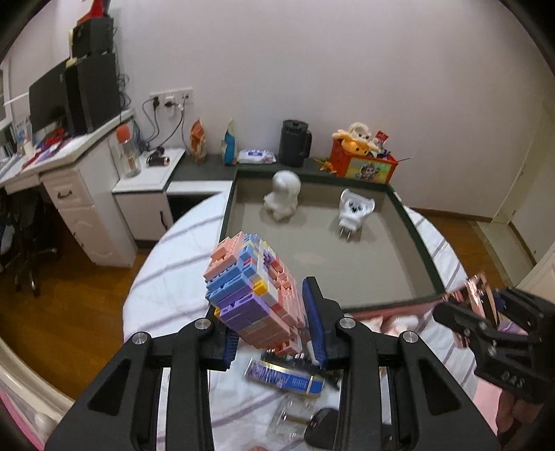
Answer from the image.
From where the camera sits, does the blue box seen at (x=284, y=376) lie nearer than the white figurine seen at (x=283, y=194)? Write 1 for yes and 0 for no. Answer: 1
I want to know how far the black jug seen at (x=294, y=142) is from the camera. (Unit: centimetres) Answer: Approximately 99.1 centimetres.
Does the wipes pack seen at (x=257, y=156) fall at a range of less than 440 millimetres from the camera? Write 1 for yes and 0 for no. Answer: 0
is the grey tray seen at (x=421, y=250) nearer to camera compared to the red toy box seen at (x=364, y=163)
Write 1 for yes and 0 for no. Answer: 1
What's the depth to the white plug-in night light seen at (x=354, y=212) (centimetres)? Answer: 31.9 centimetres.
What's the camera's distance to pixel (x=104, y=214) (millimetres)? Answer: I'd say 769 millimetres.
